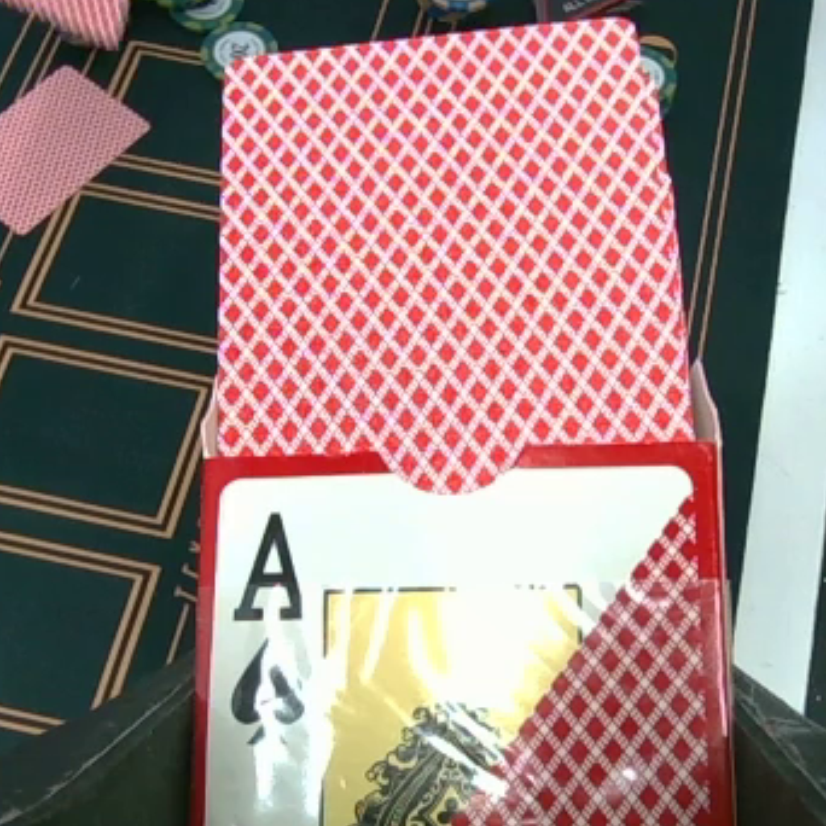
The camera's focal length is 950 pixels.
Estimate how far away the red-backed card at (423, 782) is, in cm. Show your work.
Real size ~ 6.1 cm
Endpoints: (197, 783), (731, 781)
Apparent size = sqrt((731 - 197)**2 + (783 - 781)**2) = 534 px
Depth = focal length * real size / apparent size = 950 * 6.1 / 534 = 10.9 cm
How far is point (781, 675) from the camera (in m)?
0.406
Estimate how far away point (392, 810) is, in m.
0.108
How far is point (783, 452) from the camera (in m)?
0.440
